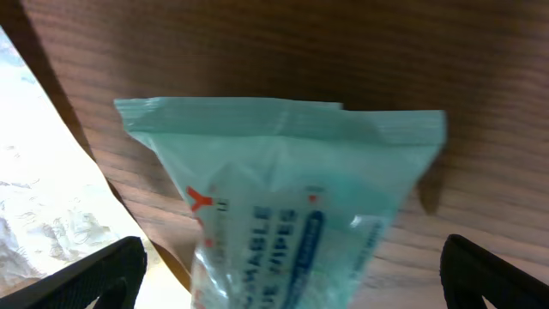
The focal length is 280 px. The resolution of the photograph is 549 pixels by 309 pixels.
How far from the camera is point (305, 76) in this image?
91mm

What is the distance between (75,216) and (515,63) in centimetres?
16.3

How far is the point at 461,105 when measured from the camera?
91 millimetres

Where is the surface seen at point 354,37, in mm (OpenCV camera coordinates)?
(24, -36, 85)

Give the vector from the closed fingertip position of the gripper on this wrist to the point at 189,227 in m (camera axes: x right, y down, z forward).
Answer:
(-0.037, -0.003, 0.025)

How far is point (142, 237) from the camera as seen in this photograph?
0.12 meters

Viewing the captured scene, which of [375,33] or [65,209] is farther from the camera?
[65,209]

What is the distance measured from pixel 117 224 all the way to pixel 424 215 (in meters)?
0.12

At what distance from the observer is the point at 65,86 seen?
0.323ft

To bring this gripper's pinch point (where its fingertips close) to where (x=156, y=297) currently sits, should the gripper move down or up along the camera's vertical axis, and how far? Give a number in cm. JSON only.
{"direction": "down", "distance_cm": 3.2}

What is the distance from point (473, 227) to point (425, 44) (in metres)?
0.07

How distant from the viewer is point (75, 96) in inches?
3.92

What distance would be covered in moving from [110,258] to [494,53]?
0.13 meters

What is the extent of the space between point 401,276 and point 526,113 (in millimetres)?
79

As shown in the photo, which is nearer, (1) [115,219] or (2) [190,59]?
(2) [190,59]

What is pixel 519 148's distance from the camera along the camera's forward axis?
0.10m

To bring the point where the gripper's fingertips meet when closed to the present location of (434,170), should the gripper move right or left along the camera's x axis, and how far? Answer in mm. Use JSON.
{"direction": "right", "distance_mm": 58}

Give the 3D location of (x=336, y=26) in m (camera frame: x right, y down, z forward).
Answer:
(0.018, -0.039, 0.084)

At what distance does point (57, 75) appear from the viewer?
0.10m

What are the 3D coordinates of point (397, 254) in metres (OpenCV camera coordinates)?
(0.051, 0.042, 0.117)

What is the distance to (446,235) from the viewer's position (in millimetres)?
112

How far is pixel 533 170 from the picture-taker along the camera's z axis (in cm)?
9.8

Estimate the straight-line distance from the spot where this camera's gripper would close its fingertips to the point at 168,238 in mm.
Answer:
55
